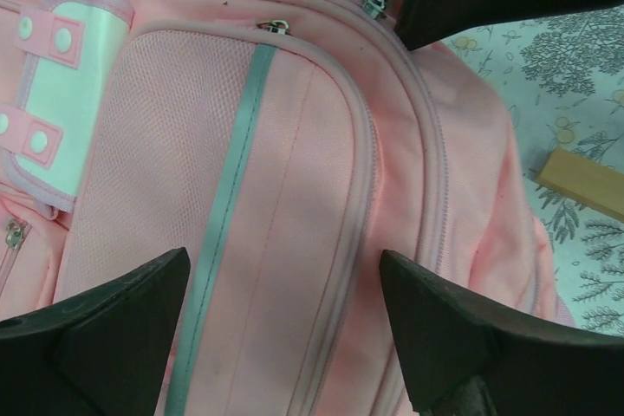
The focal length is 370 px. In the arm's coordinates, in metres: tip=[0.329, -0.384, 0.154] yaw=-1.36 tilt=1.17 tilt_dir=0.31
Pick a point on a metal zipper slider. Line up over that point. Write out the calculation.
Metal zipper slider: at (16, 229)
Where the gripper would land: (278, 258)
Error right in the picture ≈ -0.168 m
Error up in the picture ≈ 0.028 m
Picture right, in the arm's axes = (cos(yaw), sin(yaw)) = (cos(-1.36), sin(-1.36)) = (0.209, -0.978)
Picture up, in the arm's axes = (-sin(yaw), cos(yaw)) = (0.978, 0.209)
Move = error right × picture right + error up × picture up = -0.168 × (0.209, -0.978) + 0.028 × (0.978, 0.209) = (-0.008, 0.170) m
Target = tip + move = (0.329, -0.384) + (-0.008, 0.170) = (0.321, -0.214) m
Distance to move = √((-0.008)² + 0.170²) = 0.170 m
Lined up to begin with (within 0.02 m)? 0.170 ≥ 0.02, so no
